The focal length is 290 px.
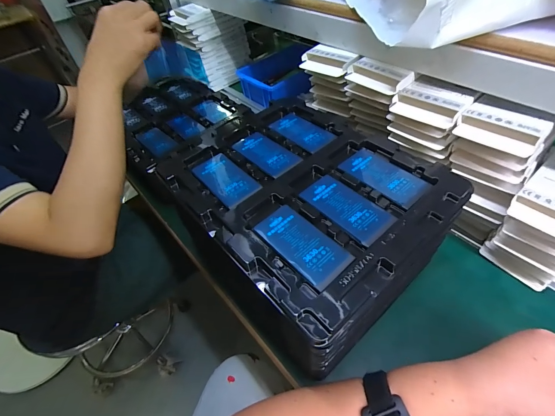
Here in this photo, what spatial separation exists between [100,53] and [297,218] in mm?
354

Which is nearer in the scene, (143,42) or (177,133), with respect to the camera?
(143,42)

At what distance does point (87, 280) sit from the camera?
25.65 inches

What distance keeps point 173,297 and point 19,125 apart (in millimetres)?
720

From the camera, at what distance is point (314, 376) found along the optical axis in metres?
0.30

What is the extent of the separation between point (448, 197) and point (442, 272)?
0.15 meters

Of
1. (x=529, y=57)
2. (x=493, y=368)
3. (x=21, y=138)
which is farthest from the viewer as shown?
(x=21, y=138)

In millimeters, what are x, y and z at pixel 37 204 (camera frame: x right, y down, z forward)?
(-339, -5, 410)

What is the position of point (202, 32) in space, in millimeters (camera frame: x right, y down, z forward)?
(-169, -398, 658)

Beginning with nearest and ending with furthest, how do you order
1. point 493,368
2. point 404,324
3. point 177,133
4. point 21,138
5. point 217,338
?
point 493,368 < point 404,324 < point 177,133 < point 21,138 < point 217,338

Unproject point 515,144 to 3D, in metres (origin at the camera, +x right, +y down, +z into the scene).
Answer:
(0.254, -0.068, 0.310)

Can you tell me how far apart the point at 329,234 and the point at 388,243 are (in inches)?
1.95

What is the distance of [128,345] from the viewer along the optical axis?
1032 millimetres

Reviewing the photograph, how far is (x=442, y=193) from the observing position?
0.28 m

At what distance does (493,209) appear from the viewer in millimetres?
353

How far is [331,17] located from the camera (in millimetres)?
413

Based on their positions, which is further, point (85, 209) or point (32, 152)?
point (32, 152)

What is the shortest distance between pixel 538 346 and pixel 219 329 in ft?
3.64

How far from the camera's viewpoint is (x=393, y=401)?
23.7 cm

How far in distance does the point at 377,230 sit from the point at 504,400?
15.5 centimetres

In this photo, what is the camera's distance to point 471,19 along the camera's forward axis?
0.944 ft

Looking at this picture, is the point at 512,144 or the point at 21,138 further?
the point at 21,138

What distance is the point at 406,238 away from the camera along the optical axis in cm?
24.6
